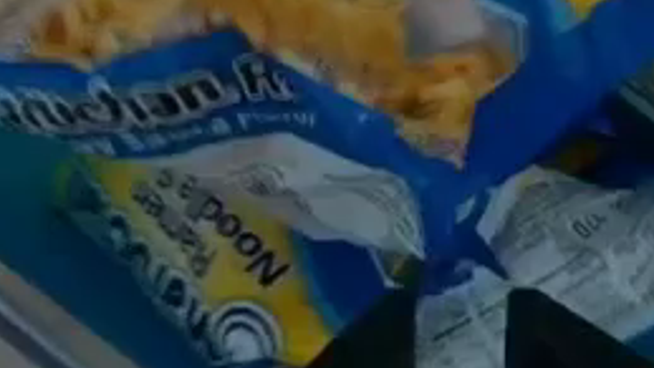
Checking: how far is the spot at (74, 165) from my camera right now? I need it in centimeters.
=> It's about 24 centimeters away.
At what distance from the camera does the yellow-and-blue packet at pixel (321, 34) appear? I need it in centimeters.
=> Around 14 centimeters.
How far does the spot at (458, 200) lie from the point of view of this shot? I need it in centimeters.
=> Approximately 14 centimeters.
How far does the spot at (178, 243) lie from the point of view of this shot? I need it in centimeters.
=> Somewhere near 19 centimeters.
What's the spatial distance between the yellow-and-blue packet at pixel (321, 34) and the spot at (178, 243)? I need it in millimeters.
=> Somewhere around 73 millimeters.
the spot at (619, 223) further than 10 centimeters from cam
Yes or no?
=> Yes
